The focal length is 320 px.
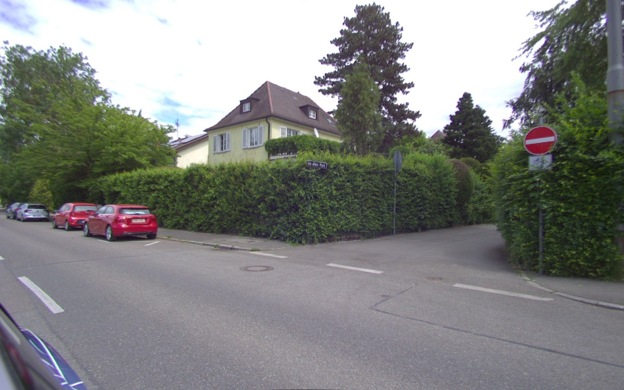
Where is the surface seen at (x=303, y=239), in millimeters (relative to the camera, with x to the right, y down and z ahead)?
(-134, 1522, 11168)

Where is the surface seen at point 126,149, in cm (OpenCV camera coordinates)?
(-1454, -352, 2610)

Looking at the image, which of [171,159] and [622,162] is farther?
[171,159]

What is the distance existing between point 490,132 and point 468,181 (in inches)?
1012

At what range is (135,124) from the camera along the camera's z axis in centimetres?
2908

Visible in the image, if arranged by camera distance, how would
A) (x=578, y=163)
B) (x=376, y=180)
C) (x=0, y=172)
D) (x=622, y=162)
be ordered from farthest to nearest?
(x=0, y=172), (x=376, y=180), (x=578, y=163), (x=622, y=162)

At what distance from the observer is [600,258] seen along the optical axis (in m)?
6.20

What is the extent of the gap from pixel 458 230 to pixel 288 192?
29.8ft

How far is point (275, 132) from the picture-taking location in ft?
77.2

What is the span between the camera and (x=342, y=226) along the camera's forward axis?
1183cm

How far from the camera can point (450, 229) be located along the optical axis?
15.8 meters

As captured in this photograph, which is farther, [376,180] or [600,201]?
[376,180]

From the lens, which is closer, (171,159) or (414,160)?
(414,160)

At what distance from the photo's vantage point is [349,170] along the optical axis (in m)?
12.2

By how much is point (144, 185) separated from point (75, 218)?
383 centimetres

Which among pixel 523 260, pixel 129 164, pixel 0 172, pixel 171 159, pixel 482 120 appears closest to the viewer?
pixel 523 260

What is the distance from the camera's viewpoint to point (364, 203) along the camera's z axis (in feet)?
41.0

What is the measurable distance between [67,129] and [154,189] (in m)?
15.6

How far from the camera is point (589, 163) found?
20.9ft

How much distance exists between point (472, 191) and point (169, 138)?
2266 centimetres

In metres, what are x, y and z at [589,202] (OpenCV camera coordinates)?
(5.50, 0.17, 6.33)

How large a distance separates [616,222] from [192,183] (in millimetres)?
15365

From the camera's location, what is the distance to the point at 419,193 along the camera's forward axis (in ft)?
47.8
